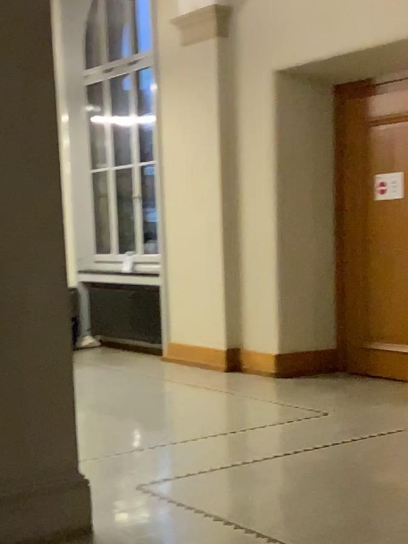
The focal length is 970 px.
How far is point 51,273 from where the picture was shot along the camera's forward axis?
4320 mm

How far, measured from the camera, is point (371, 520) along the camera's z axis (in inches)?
174

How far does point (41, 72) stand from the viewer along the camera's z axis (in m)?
4.23

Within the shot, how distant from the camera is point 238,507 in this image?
185 inches

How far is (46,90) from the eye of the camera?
426 cm

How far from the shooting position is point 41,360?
430 cm

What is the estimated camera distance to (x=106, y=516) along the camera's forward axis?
4663 mm

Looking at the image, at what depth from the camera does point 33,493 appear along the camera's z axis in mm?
4238
